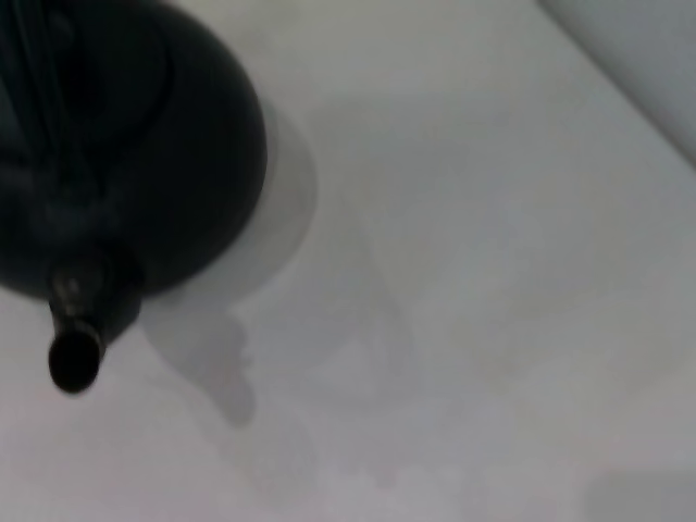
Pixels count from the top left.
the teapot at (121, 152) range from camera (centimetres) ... 23.1
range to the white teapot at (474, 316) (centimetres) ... Not visible
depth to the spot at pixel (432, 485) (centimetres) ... 25.7
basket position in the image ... Not found
